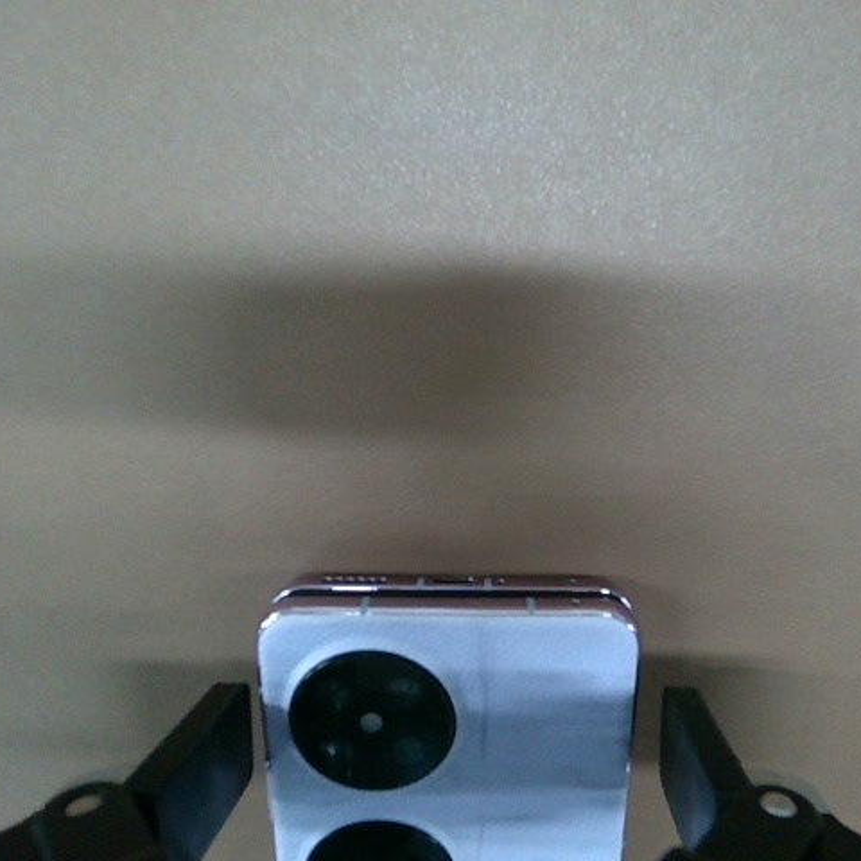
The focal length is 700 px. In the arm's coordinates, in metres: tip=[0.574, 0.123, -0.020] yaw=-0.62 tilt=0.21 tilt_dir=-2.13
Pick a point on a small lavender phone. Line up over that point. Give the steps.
Small lavender phone: pixel (461, 700)
Where the gripper would land: (458, 701)
Offset right in the image ≈ 0.002 m
Offset up in the image ≈ 0.019 m
Image right, in the arm's axes = (cos(yaw), sin(yaw)) = (cos(-0.62), sin(-0.62)) = (0.814, -0.581)
Image up, in the arm's axes = (-sin(yaw), cos(yaw)) = (0.581, 0.814)
Move = offset right × image right + offset up × image up = 0.002 × (0.814, -0.581) + 0.019 × (0.581, 0.814) = (0.013, 0.014) m
Goal = tip + move = (0.574, 0.123) + (0.013, 0.014) = (0.587, 0.137) m
Distance to move = √(0.013² + 0.014²) = 0.019 m
Lined up already (within 0.02 m)? 0.019 < 0.02, so yes
